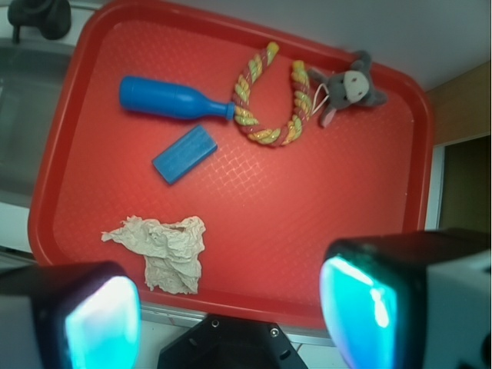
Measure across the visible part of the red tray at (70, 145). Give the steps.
Real size ≈ 37.8 cm
Opposite edges: (52, 123), (424, 222)
Size in the image = √((424 - 52)² + (222 - 123)²) = 385 px
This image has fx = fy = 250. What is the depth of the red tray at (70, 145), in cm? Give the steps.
Depth = focal length · real size / size in the image = 250 · 37.8 / 385 = 24.5 cm
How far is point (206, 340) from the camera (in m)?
0.227
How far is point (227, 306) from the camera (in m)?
0.227
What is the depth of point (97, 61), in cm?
23.5
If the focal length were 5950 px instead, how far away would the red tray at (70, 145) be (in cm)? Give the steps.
Depth = focal length · real size / size in the image = 5950 · 37.8 / 385 = 584.2 cm
